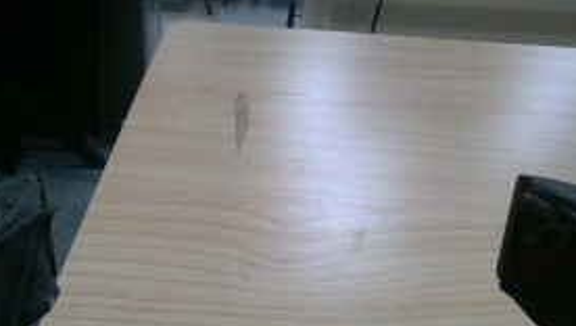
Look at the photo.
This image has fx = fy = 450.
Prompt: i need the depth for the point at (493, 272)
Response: 0.214 meters

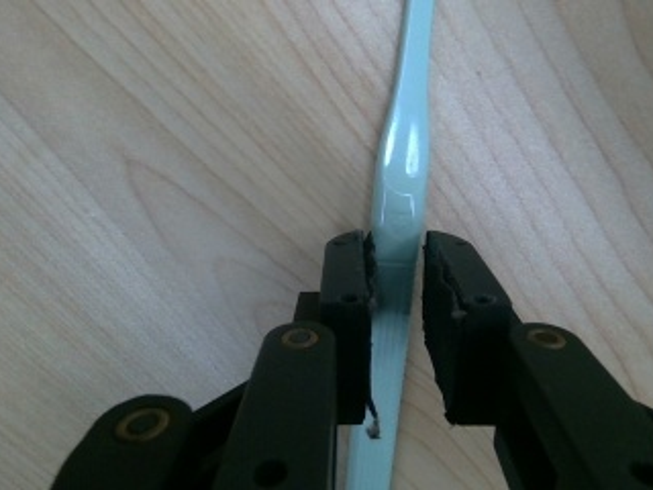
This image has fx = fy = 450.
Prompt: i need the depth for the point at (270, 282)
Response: 0.127 meters

